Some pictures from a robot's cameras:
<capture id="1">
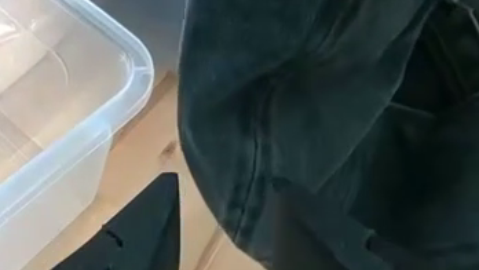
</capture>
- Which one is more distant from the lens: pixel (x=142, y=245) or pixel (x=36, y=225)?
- Pixel (x=36, y=225)
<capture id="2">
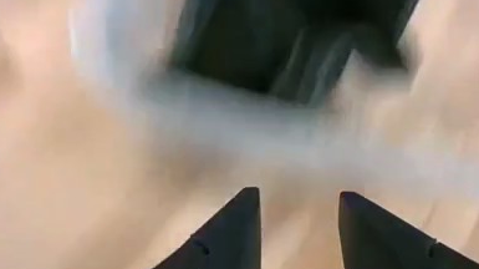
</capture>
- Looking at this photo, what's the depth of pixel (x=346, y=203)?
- ~0.097 m
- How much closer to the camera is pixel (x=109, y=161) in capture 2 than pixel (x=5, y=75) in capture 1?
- 0.055 m
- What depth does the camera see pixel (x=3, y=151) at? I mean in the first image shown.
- ~0.324 m
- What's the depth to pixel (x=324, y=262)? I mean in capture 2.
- ~0.323 m
